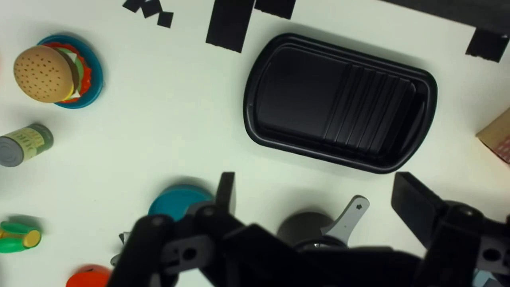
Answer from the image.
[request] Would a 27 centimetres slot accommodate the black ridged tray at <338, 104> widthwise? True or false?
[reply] True
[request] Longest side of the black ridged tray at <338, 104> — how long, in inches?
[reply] 10.1 inches
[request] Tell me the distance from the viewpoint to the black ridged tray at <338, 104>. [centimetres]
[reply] 41.5 centimetres
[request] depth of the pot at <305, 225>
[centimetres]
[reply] 43.7 centimetres
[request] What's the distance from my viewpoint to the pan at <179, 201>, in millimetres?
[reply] 466 millimetres
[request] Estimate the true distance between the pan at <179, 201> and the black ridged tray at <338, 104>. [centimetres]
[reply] 28.6 centimetres
